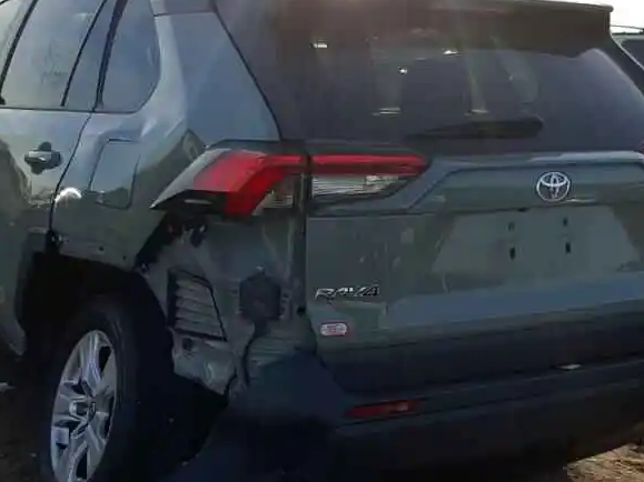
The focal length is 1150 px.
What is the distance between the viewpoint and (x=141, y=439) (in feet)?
11.3

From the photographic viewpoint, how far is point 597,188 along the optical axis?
329 centimetres

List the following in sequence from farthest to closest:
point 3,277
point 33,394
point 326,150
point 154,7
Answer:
point 33,394 → point 3,277 → point 154,7 → point 326,150

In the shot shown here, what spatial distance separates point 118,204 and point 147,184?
0.61 feet

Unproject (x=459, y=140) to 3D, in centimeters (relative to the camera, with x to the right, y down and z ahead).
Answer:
(38, -27, 314)

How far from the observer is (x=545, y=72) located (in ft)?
11.5

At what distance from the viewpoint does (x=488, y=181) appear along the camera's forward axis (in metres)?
3.09

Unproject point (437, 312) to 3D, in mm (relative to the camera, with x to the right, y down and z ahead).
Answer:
(309, 192, 3063)

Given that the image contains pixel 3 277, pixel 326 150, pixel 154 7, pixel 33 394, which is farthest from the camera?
pixel 33 394

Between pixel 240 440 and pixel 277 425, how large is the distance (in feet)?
0.50

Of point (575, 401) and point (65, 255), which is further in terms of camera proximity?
point (65, 255)

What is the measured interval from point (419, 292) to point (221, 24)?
3.19ft

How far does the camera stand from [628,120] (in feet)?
11.6

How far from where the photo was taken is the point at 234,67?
10.5 feet

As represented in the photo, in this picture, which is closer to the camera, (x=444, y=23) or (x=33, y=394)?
(x=444, y=23)

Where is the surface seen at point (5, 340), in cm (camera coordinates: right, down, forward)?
(-124, 39, 452)

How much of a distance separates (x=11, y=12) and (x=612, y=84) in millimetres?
2654

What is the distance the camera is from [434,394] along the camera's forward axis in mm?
3026

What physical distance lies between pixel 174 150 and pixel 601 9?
1.43 meters

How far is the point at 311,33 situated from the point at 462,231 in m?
0.69

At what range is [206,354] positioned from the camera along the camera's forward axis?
10.5 feet

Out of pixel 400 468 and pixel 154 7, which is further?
pixel 154 7

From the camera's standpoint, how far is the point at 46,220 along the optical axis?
4007 millimetres
